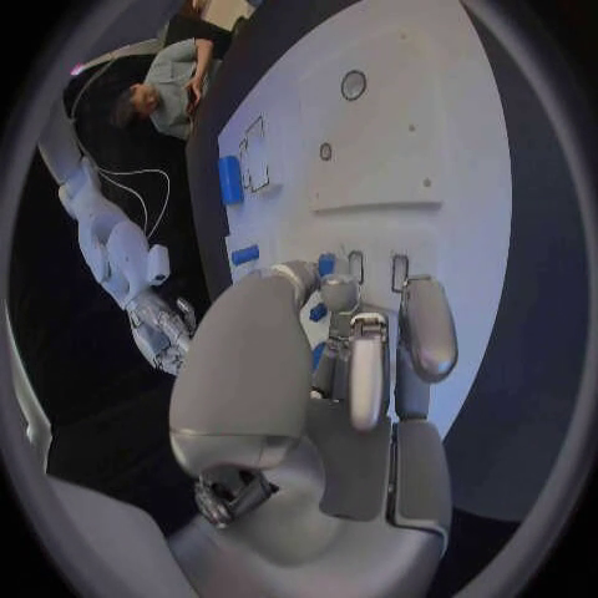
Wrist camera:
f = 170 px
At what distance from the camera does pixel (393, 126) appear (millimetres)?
82
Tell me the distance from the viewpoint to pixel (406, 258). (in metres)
0.11
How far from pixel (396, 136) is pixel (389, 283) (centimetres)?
9
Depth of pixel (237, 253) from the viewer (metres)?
0.21
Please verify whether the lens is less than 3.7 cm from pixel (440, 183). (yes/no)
no
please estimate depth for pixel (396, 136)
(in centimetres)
8
